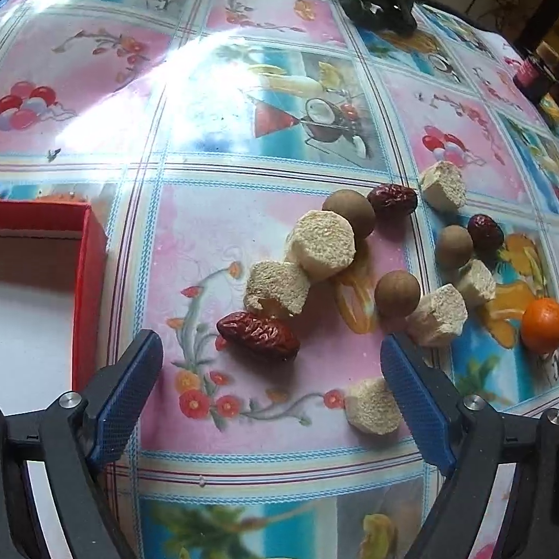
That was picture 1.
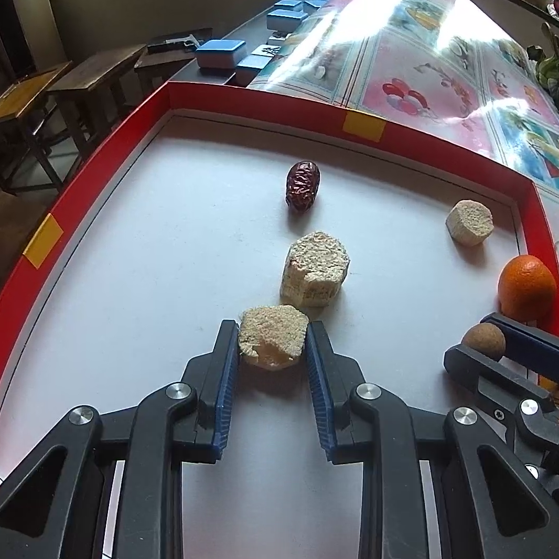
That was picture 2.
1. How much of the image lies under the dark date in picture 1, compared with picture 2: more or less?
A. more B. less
B.
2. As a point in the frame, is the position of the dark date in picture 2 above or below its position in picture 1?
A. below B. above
B.
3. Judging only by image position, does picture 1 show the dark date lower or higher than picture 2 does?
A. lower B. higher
A.
